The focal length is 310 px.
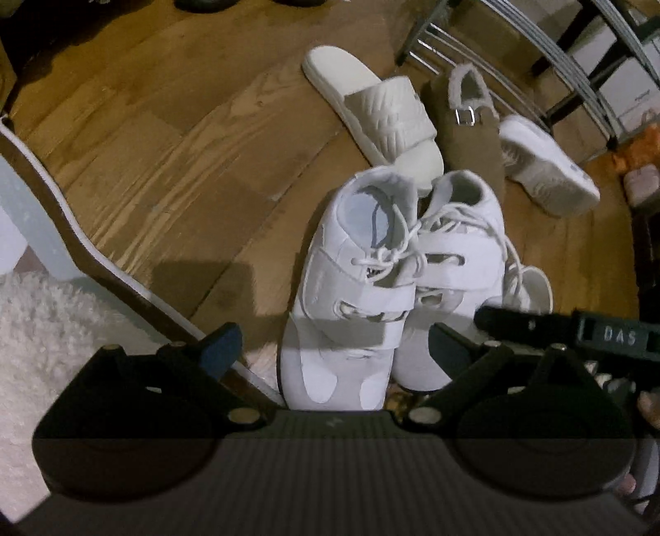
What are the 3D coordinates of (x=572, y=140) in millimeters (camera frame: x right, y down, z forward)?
(693, -373, 629)

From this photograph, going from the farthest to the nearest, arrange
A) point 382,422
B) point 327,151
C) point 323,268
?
point 327,151 → point 323,268 → point 382,422

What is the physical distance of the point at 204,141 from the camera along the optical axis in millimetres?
275

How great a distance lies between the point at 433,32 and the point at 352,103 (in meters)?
0.418

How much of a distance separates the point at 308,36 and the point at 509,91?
494mm

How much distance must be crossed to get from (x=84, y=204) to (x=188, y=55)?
0.232 metres

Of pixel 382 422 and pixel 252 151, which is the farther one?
pixel 252 151

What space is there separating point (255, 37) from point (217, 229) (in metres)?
0.302

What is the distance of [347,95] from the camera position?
0.322 metres

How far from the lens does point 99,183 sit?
8.99 inches

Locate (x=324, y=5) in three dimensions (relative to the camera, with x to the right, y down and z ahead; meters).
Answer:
(-0.018, -0.485, 0.409)

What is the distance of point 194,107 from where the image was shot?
0.918 ft

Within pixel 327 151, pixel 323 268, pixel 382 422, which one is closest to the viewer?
pixel 382 422

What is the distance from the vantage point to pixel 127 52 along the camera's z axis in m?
0.263

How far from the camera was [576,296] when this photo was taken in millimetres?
434

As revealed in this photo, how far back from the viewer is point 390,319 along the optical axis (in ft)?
0.744

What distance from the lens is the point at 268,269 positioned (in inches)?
10.62

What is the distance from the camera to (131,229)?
23.4 centimetres

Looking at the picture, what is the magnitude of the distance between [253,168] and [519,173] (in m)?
0.414

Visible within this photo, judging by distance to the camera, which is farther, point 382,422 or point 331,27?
point 331,27

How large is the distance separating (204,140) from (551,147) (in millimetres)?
491

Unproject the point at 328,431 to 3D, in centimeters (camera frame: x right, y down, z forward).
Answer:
(-0.1, 3.5, 6.0)

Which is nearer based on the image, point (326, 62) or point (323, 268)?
point (323, 268)
